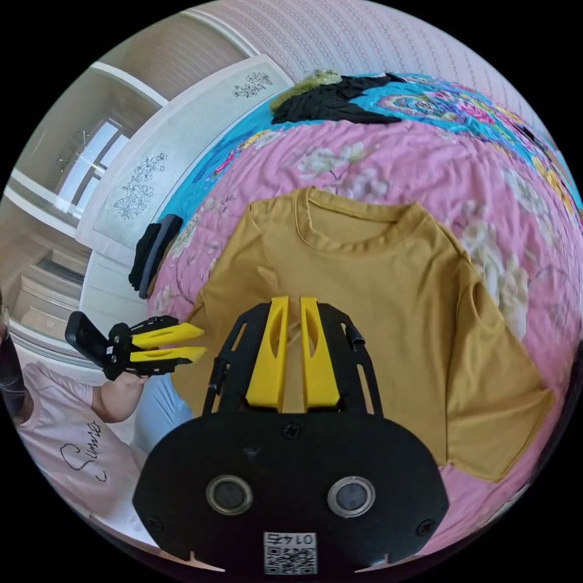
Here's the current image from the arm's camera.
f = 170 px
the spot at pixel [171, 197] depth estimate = 84.5 centimeters.
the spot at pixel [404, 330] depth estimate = 17.4 centimeters.
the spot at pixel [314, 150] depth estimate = 32.5 centimeters.
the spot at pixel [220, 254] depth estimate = 35.7 centimeters.
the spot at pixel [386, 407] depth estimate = 15.5 centimeters.
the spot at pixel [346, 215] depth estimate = 24.8 centimeters.
